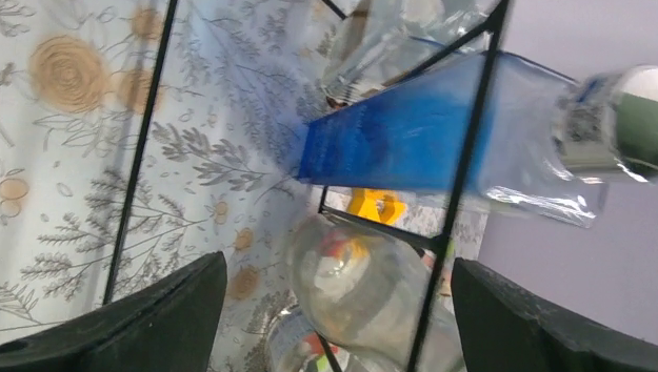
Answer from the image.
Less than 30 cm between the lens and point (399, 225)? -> No
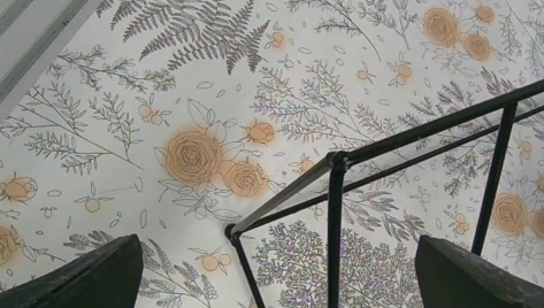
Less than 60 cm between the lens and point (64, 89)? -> Yes
